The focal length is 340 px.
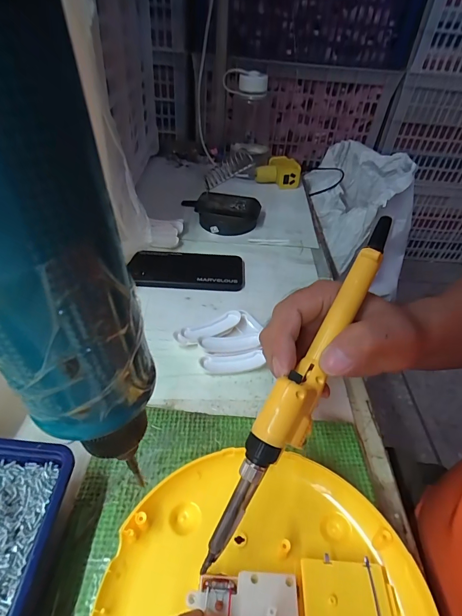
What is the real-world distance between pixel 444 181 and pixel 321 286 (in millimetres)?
1748

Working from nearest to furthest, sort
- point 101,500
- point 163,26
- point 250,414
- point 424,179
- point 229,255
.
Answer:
point 101,500 < point 250,414 < point 229,255 < point 163,26 < point 424,179

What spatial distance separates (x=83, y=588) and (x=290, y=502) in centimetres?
13.9

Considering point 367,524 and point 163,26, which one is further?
point 163,26

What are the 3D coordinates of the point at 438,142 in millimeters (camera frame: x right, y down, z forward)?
(897, -718, 1462)

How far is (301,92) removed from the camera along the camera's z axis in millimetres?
1318

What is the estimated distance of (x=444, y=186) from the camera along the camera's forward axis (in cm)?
161.1

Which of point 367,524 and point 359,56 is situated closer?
point 367,524

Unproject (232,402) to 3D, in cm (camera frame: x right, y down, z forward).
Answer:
(0.1, 9.1, 32.5)

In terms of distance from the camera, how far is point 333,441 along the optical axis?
284 mm

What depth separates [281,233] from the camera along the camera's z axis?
569 mm

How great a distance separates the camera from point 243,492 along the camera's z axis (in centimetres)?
18.4

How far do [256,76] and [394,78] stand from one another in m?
0.971

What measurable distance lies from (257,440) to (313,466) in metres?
0.086

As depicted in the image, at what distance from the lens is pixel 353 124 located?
4.737 ft

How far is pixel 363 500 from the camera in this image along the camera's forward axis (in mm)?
225

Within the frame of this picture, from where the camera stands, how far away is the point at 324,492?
238 millimetres

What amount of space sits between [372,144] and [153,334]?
5.166ft

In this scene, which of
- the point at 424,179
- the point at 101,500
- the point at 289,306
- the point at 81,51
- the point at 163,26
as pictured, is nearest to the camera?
the point at 289,306

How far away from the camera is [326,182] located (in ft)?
2.656

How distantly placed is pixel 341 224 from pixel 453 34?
1054 millimetres

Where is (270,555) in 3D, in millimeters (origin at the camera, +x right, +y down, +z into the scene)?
(25, 156, 213)
